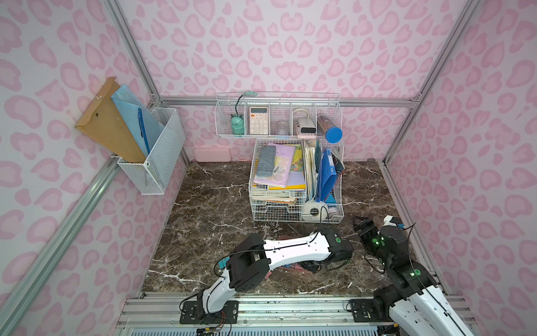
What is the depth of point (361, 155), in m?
1.246
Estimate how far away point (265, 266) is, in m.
0.462
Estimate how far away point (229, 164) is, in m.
1.229
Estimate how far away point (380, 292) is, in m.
0.673
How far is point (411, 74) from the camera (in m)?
0.895
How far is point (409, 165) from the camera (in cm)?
107.9
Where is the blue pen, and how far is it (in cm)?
(143, 129), 68.2 cm
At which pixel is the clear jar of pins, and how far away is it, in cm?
(332, 212), 94.2 cm
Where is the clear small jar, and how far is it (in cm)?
(282, 128), 96.9 cm
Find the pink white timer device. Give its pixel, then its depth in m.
(307, 130), 0.901 m
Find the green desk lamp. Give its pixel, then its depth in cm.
(237, 121), 92.7 cm
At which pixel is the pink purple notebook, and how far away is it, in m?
(285, 154), 0.953 m
